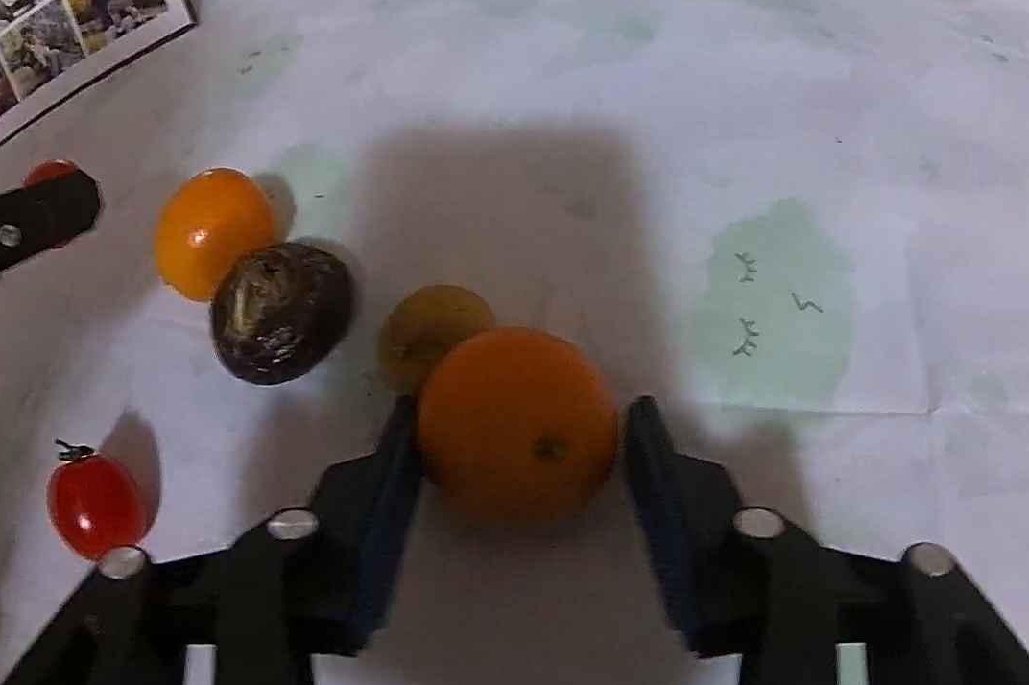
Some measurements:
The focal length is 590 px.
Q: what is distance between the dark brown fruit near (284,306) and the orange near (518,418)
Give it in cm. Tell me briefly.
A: Estimated: 7.3 centimeters.
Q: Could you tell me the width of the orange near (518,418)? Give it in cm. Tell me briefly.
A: About 3.7 centimeters across.
